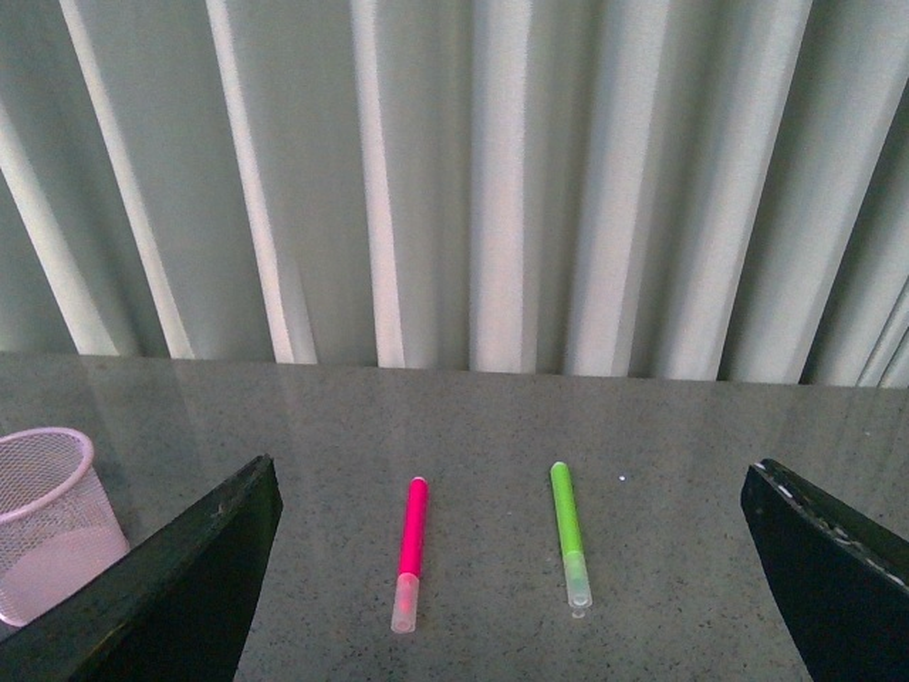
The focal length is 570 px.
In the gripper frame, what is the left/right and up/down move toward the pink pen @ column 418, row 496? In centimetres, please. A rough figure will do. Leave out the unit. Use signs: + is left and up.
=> [4, -26]
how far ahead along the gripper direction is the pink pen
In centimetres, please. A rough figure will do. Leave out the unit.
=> 26
